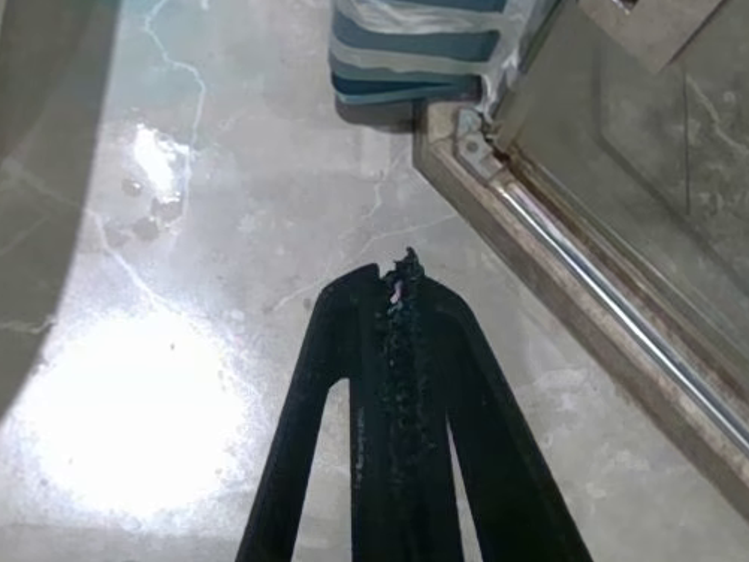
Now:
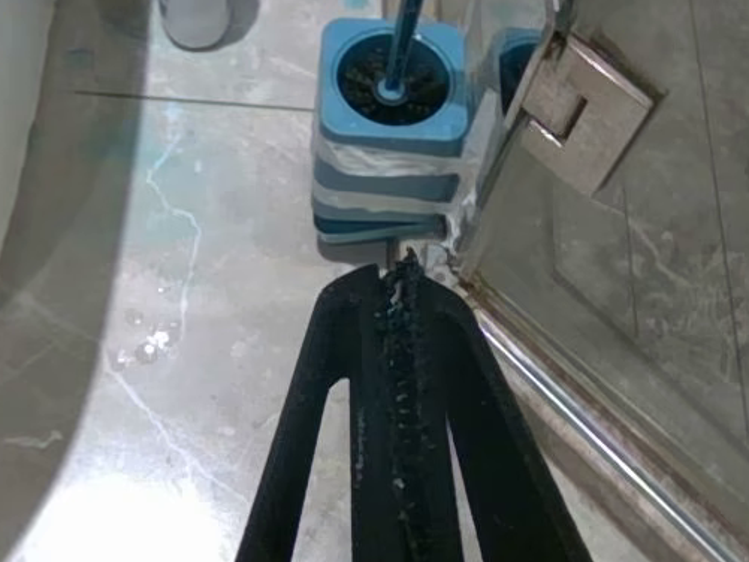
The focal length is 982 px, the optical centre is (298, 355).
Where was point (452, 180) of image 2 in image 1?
[491, 37]
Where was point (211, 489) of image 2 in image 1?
[218, 377]
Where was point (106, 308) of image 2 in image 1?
[101, 178]
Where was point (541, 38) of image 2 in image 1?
out of view
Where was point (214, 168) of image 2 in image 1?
[220, 13]
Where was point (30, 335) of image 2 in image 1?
[19, 208]
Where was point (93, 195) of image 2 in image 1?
[84, 45]
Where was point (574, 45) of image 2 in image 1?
out of view
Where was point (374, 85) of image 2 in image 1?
out of view
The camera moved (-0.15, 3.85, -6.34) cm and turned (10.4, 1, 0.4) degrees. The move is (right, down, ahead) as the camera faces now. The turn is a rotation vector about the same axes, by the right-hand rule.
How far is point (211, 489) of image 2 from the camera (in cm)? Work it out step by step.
Match in image 1: (218, 377)
Lens distortion: small
Corrected for the turn = (218, 377) rotated by (-10.4, -1, -0.4) degrees = (200, 559)
Disparity in y = 559 - 489 = 70 px
Pixels from centre = 559 - 355 = 204 px
Depth = (focal length · move down - pixels from centre · move ahead) / disparity = (982 · 3.85 - 204 · (-6.34)) / 70 = (3780.7 - (-1293.36)) / 70 = 5074.06 / 70 = 72.5 cm
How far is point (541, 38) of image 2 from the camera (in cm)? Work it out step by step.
Match in image 1: out of view, so can't triangulate
Estimated depth ≈ 49.9 cm
